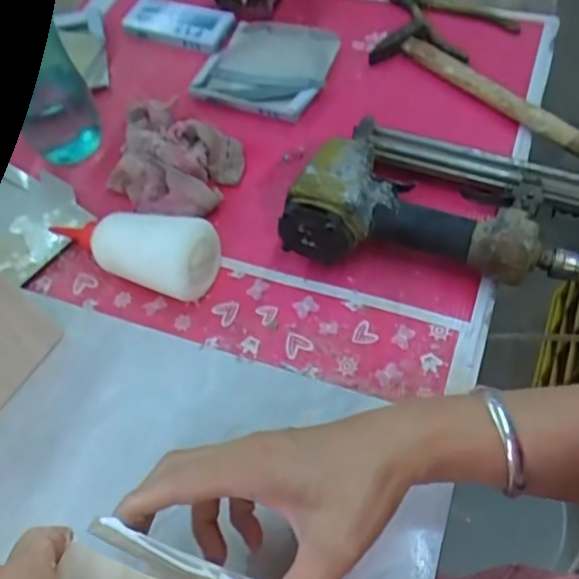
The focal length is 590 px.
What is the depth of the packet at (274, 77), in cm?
63.1
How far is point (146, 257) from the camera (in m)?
0.47
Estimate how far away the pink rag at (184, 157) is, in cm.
56.3
